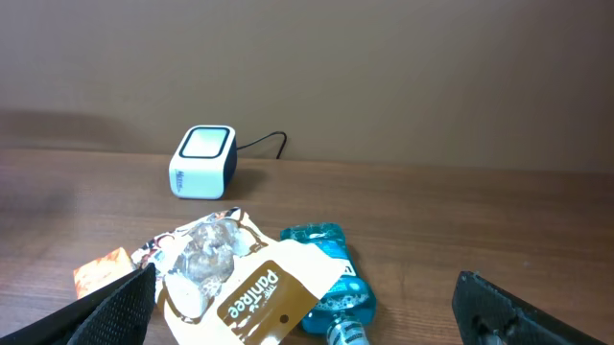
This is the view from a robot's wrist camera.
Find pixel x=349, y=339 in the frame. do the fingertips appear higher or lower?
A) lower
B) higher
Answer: B)
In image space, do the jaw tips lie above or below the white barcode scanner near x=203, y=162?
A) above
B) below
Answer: B)
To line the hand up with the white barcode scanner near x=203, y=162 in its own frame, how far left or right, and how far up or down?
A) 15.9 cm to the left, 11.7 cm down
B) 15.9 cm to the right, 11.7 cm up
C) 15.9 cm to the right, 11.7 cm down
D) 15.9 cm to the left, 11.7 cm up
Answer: A)
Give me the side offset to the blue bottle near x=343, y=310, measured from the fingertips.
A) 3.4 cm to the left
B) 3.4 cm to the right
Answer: B)
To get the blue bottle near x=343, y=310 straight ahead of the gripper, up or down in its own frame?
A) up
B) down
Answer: B)
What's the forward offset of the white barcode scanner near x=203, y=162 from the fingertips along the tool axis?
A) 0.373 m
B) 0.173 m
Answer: A)
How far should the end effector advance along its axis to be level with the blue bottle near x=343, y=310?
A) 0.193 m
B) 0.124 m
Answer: B)
